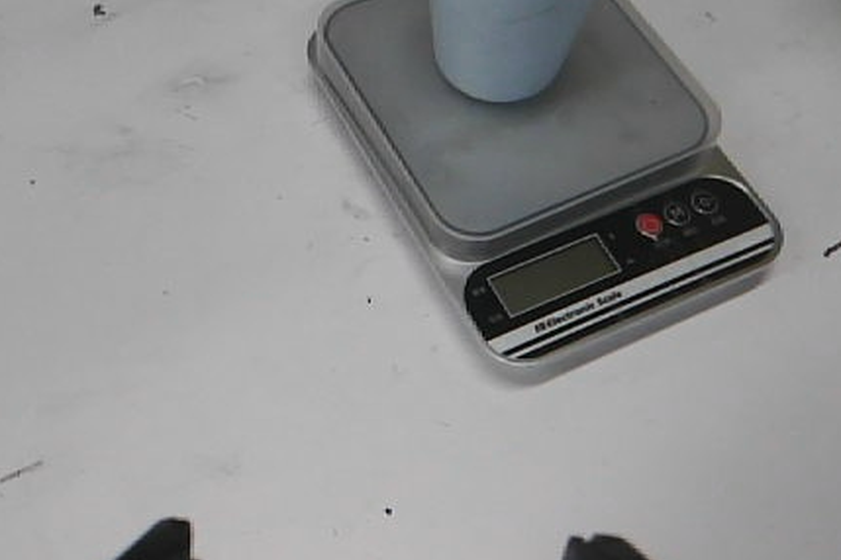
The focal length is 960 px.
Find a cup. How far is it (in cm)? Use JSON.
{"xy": [512, 18], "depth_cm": 36.8}
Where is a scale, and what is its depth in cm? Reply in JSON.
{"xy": [555, 143], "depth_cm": 41.3}
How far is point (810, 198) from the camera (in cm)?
45.1
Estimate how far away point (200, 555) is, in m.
0.359
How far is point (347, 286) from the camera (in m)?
0.418
